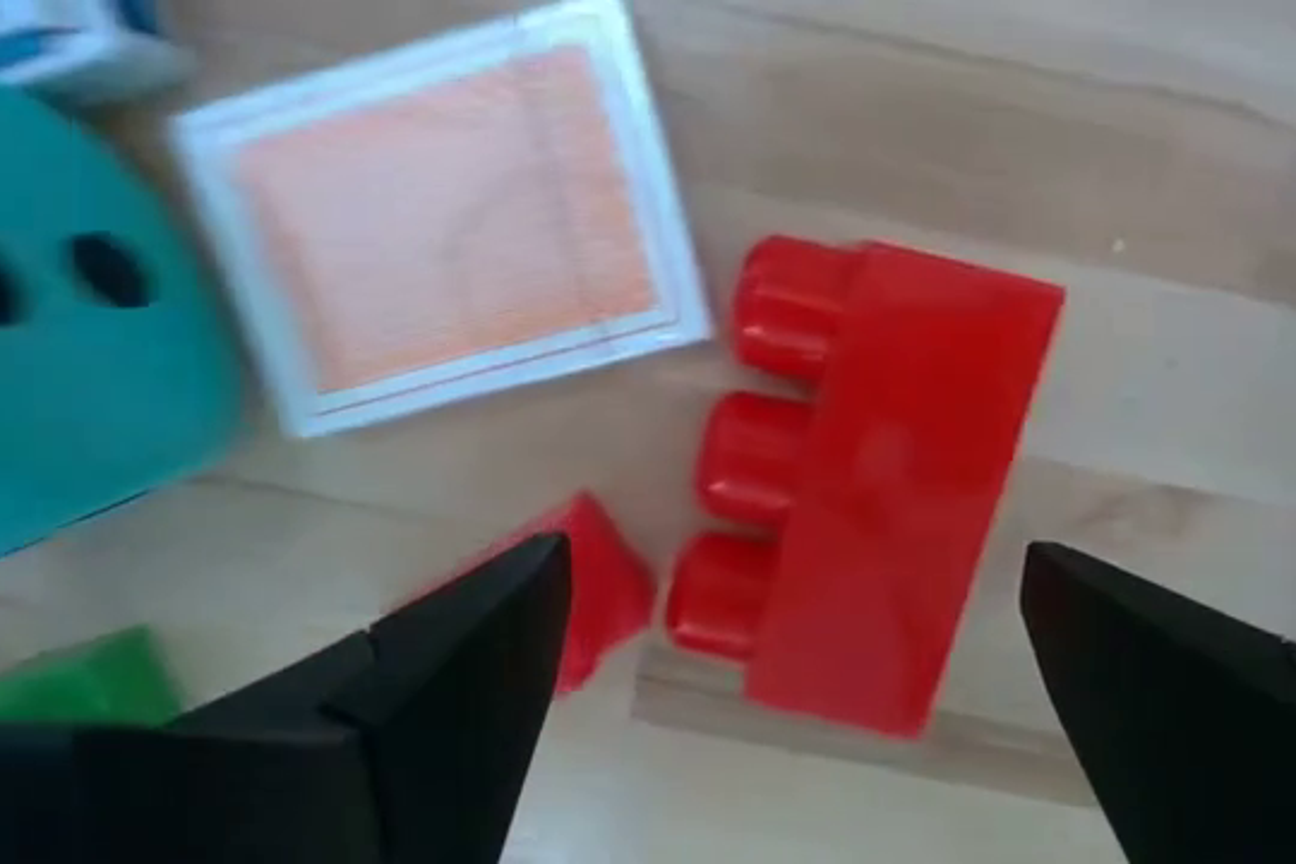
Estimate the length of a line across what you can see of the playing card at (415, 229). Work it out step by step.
Actual size ≈ 9.2 cm
Endpoints: (227, 281), (667, 161)
Size in pixels = sqrt((667 - 227)^2 + (281 - 161)^2) = 456 px
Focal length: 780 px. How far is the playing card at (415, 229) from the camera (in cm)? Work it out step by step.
Distance from the camera = focal length * actual size / size in pixels = 780 * 9.2 / 456 = 15.7 cm
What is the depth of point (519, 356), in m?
0.158
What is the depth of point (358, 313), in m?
0.157
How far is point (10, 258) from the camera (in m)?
0.127
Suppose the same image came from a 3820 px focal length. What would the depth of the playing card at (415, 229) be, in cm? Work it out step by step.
Distance from the camera = focal length * actual size / size in pixels = 3820 * 9.2 / 456 = 77.1 cm
